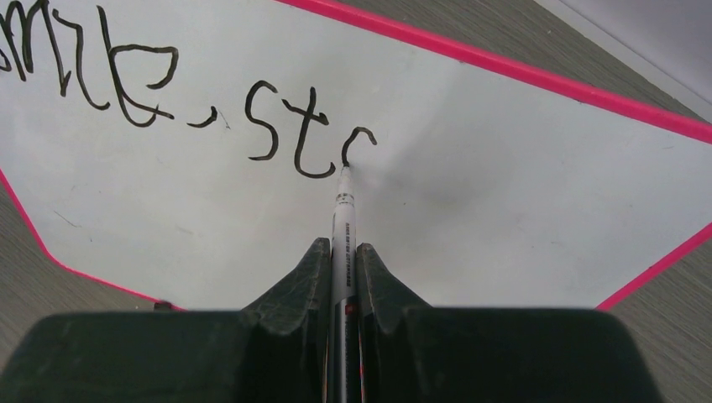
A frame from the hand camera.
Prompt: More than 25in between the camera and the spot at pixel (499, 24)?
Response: nope

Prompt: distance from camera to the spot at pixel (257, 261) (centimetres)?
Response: Depth: 26.5cm.

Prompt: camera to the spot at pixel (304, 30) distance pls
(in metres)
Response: Maybe 0.151m.

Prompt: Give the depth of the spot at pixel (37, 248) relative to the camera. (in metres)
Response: I'd estimate 0.383m.

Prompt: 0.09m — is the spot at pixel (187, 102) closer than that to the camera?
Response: nope

